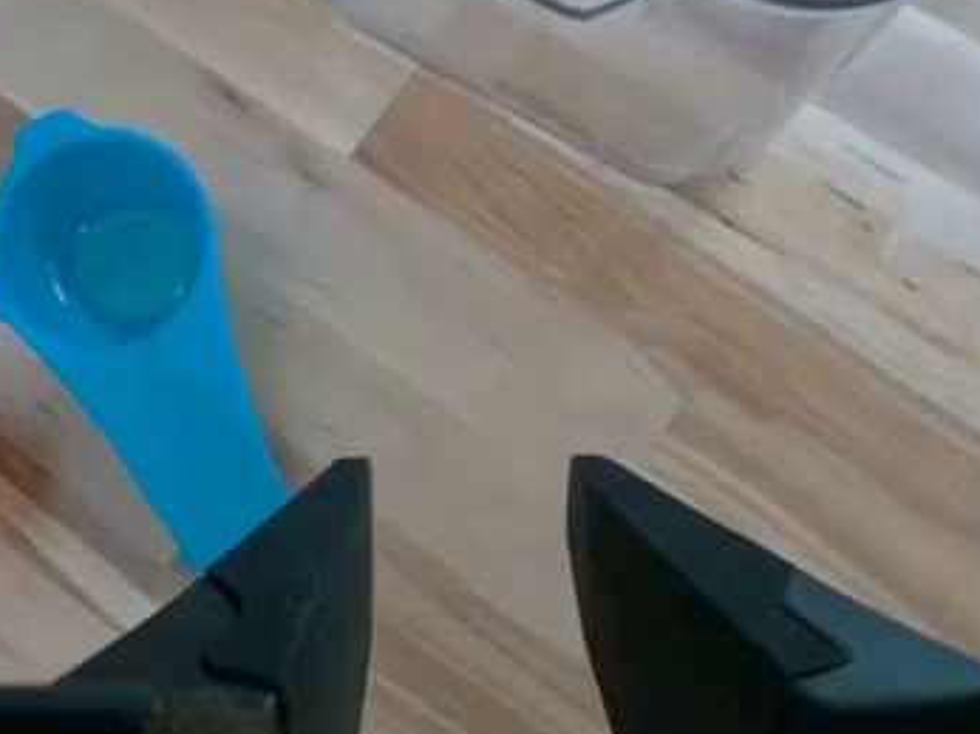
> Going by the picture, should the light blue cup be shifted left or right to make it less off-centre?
right
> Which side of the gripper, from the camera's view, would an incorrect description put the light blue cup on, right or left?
right
